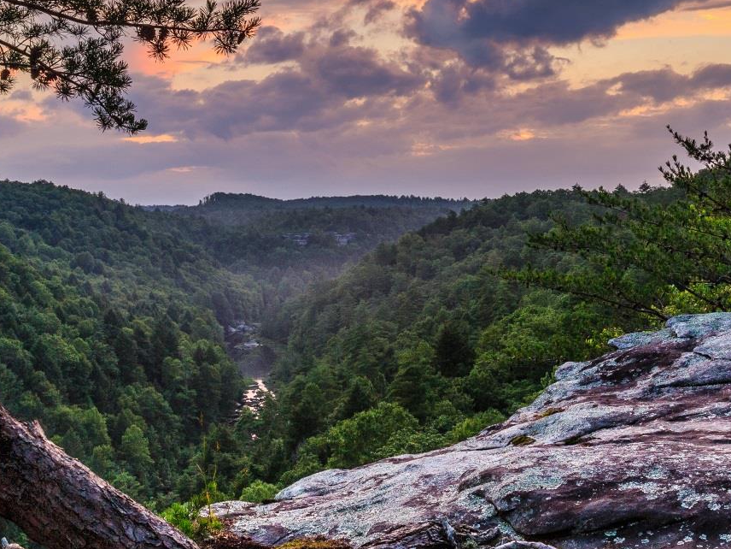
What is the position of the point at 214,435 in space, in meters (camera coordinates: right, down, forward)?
(-13.86, 14.73, 69.74)

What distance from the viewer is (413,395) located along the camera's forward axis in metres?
42.7

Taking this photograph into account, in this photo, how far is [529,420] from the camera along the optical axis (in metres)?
7.95

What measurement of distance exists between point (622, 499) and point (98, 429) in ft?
257

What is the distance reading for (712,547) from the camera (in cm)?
389

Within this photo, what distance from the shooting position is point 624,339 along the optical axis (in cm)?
1052

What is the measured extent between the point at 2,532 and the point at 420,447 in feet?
93.9

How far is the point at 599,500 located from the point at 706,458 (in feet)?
3.26

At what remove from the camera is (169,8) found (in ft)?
17.8

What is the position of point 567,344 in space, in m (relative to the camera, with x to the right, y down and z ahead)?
(4.81, 1.53, 16.75)

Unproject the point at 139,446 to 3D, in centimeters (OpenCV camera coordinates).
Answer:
(-2393, 1801, 8012)

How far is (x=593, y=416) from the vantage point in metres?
7.23

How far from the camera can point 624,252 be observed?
14.4 metres

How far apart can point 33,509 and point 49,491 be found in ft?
0.24

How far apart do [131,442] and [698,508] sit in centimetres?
8176

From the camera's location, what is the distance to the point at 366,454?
118ft

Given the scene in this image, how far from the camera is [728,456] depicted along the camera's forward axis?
501 centimetres

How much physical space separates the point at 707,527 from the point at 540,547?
175 centimetres
